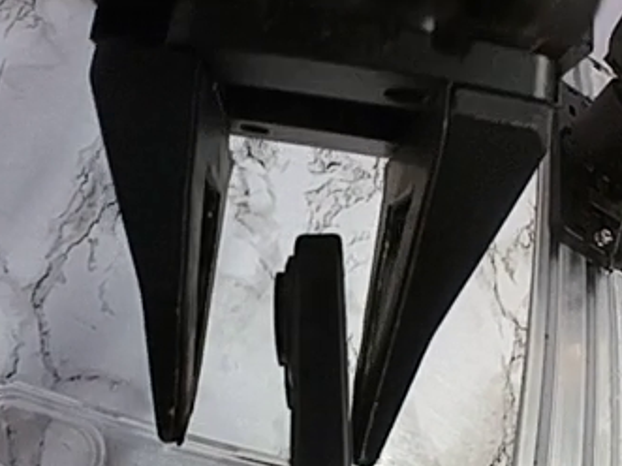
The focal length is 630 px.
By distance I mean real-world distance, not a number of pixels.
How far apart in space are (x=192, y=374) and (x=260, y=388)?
0.113m

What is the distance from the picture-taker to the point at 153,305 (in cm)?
11.5

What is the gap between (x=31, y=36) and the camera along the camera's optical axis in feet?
0.980

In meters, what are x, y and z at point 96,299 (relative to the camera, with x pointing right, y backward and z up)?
(-0.080, -0.227, -0.025)

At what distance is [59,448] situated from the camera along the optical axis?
0.188 meters

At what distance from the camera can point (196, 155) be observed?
0.363 ft

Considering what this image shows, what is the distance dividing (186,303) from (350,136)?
5.8 centimetres

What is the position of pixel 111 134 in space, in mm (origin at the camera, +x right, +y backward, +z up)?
(-35, -108, 17)

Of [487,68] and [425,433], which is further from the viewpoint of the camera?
[425,433]

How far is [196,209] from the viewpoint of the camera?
0.115 m

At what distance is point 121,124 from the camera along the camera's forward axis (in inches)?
4.23

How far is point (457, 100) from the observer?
10.7 cm

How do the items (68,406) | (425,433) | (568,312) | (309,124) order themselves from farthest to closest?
(568,312) → (425,433) → (68,406) → (309,124)

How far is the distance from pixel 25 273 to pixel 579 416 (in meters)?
0.260

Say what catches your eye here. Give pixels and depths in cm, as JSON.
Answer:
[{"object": "black phone", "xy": [314, 408], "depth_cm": 8.0}]

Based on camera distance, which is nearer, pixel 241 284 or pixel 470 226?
pixel 470 226

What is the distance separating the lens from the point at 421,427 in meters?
0.247

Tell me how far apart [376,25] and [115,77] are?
4.6 centimetres
